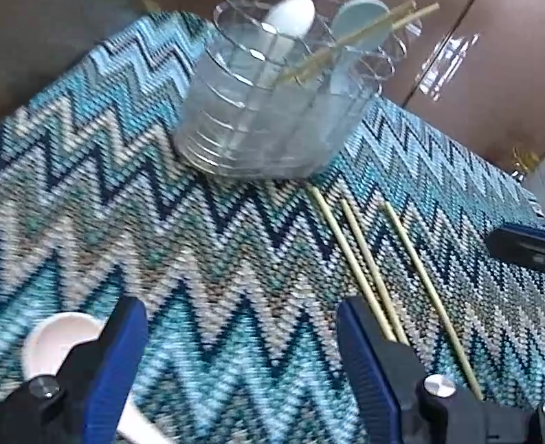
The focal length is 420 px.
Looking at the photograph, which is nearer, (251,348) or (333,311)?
(251,348)

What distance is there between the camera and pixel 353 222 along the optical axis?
0.344 metres

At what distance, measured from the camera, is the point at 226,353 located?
236mm

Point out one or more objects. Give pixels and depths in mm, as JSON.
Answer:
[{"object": "spoon", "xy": [139, 432], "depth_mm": 183}]

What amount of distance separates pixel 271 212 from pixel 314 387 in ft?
0.443

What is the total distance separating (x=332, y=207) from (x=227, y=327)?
149mm

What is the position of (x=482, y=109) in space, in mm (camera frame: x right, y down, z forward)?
(590, -300, 1046)

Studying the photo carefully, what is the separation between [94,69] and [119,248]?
18.6 centimetres

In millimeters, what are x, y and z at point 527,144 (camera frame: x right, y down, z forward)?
(748, -209, 1056)

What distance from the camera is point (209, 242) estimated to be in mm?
280

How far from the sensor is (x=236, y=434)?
208mm

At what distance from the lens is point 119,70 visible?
34.8 centimetres

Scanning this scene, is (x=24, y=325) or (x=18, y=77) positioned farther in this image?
(x=18, y=77)

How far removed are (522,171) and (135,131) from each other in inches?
41.83

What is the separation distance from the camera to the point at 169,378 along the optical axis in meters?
0.213

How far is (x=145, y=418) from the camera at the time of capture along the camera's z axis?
0.635 ft

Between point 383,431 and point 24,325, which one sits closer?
point 383,431

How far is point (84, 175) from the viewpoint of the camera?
10.62 inches
